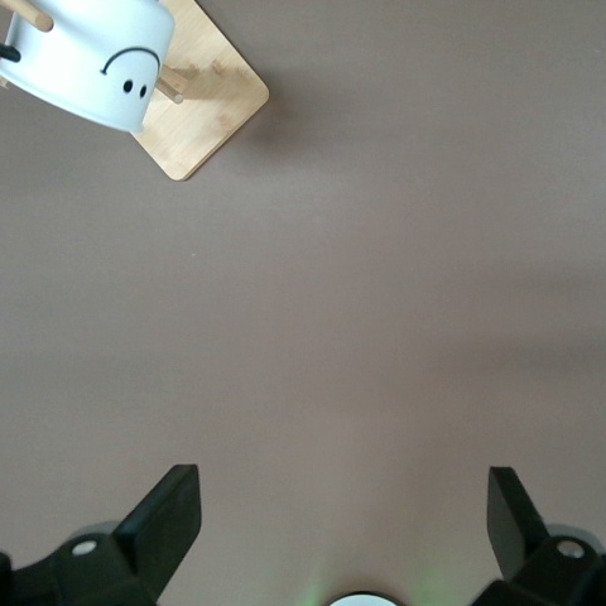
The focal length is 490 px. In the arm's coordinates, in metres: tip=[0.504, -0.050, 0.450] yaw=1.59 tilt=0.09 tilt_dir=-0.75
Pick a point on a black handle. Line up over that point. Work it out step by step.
Black handle: at (5, 51)
Going straight down, the gripper lands at: (389, 303)
Gap right in the image ≈ -0.210 m
Gap up in the image ≈ 0.196 m
Image right, in the arm's axes = (cos(yaw), sin(yaw)) = (cos(1.59), sin(1.59)) = (-0.019, 1.000)
Image up, in the arm's axes = (-sin(yaw), cos(yaw)) = (-1.000, -0.019)
Move = gap right × image right + gap up × image up = -0.210 × (-0.019, 1.000) + 0.196 × (-1.000, -0.019) = (-0.192, -0.214) m
New position = tip + move = (0.504, -0.050) + (-0.192, -0.214) = (0.312, -0.264) m
Length of the move = √((-0.192)² + (-0.214)²) = 0.288 m
Lined up already (within 0.02 m)? 0.288 ≥ 0.02, so no
